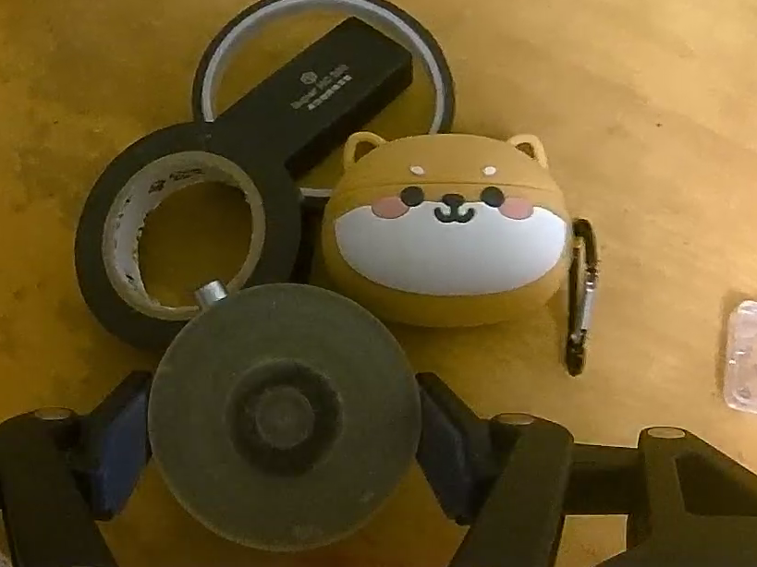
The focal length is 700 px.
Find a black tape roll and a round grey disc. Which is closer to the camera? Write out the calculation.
Black tape roll: pixel (189, 153), depth ≈ 20.9 cm
Round grey disc: pixel (286, 416), depth ≈ 13.3 cm
Depths: 13.3 < 20.9
Closer to the camera: round grey disc
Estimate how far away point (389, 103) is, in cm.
24.6
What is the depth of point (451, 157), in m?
0.183
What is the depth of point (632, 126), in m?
0.229
